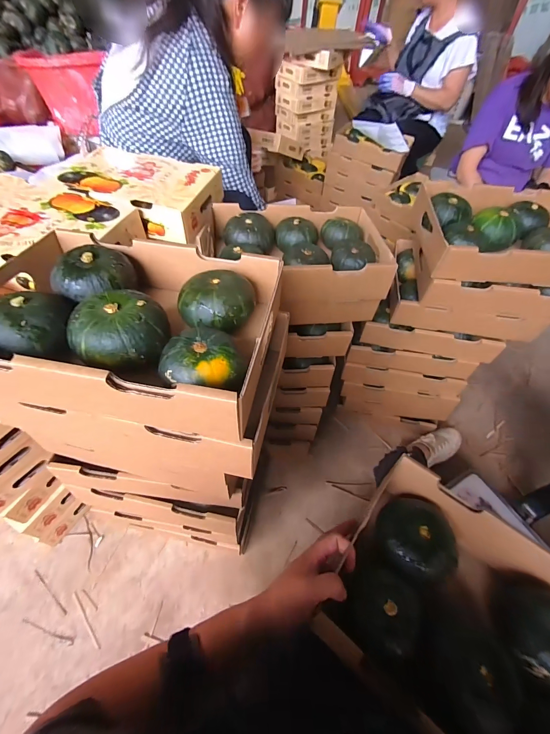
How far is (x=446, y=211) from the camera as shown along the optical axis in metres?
0.609

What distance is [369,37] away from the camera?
163.6 cm

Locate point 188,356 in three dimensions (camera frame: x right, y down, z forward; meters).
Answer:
(-0.078, -0.009, 0.290)

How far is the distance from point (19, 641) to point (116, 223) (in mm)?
834

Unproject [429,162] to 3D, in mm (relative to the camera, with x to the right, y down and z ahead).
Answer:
(936, -1237, 1949)

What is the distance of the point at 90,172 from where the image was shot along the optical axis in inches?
27.17

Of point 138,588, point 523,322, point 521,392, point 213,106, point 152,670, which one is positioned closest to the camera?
point 152,670

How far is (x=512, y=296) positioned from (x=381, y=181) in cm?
95.2

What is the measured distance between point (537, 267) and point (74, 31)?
224.2 cm

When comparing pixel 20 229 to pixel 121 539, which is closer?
pixel 20 229

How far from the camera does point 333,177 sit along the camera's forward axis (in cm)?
142.0

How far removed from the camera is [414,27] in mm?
1491

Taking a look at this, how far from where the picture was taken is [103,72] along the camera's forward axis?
0.894 meters

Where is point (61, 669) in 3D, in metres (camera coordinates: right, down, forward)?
(-0.410, 0.581, 0.618)

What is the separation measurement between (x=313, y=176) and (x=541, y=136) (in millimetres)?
859

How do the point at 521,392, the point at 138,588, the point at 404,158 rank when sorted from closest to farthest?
the point at 138,588 → the point at 521,392 → the point at 404,158

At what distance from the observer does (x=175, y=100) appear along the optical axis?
2.684 ft

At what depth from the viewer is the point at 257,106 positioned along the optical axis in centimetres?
183.7

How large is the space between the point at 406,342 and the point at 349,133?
1.111m

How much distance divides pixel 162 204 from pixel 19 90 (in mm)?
1204

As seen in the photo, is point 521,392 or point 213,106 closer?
point 213,106

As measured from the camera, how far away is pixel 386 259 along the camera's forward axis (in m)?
0.532

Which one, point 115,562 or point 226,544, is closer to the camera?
point 226,544
